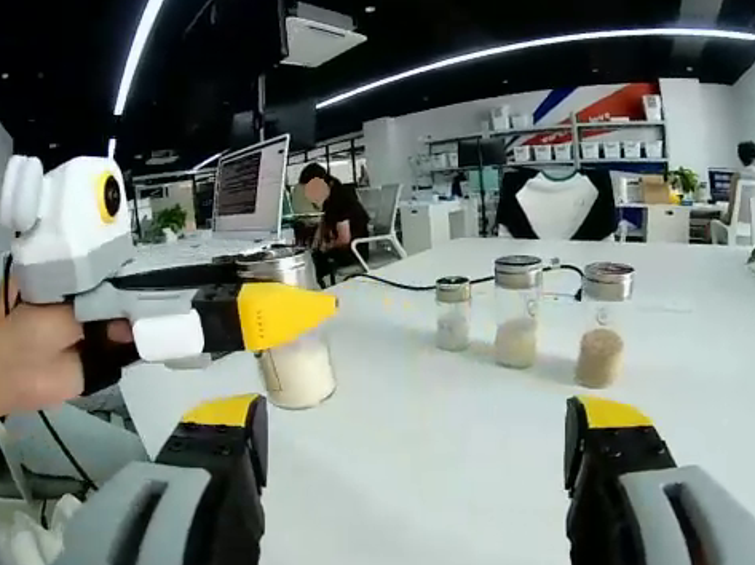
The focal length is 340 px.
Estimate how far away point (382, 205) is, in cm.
236.7
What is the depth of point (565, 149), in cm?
442.8
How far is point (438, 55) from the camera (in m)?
3.885
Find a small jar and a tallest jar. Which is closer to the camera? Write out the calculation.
Small jar: pixel (454, 289), depth ≈ 40.2 cm
Tallest jar: pixel (517, 273), depth ≈ 33.7 cm
Comparison: 33.7 < 40.2
Closer: tallest jar
